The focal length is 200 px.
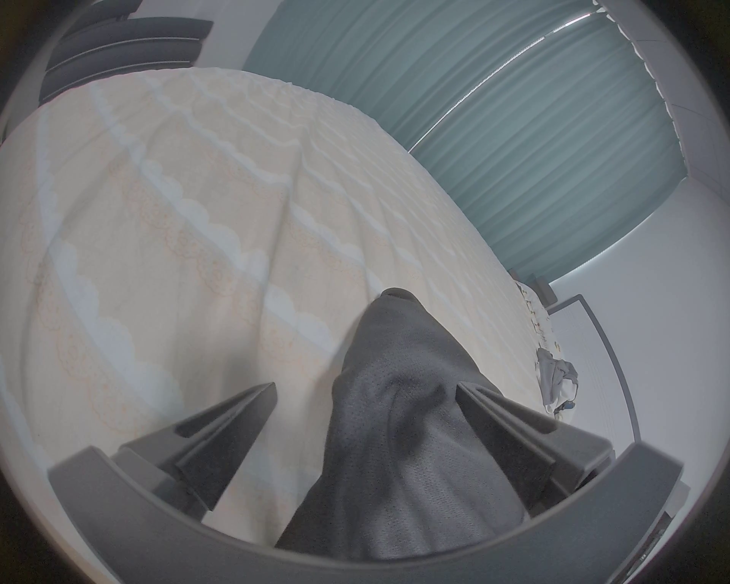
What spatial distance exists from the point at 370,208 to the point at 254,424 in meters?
0.236

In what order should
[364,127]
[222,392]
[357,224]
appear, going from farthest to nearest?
[364,127] → [357,224] → [222,392]

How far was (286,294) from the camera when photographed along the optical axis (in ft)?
0.356

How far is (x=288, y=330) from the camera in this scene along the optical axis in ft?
0.327

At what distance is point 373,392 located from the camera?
3.26 inches

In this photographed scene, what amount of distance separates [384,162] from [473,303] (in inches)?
14.65

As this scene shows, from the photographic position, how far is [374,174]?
1.048 feet

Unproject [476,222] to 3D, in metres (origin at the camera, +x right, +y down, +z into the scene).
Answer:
(0.884, -0.547, 1.370)

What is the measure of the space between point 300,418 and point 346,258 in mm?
117

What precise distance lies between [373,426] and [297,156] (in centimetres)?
24.6

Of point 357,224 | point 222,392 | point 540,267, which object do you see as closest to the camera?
point 222,392

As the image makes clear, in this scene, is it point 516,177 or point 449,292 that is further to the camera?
point 516,177

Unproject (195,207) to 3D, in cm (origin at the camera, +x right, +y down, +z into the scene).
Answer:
(-10.1, -5.1, 9.1)

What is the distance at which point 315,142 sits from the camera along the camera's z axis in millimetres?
237

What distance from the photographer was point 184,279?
74 mm

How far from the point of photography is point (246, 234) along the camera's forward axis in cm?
10.7

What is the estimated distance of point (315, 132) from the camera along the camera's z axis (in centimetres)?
25.7

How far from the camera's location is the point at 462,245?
1.639ft

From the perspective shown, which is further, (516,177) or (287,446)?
(516,177)

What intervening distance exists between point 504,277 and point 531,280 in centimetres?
103.1

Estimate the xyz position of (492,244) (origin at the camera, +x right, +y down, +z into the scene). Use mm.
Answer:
(1068, -393, 1437)

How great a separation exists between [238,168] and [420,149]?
1.458m

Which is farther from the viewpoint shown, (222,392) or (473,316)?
(473,316)
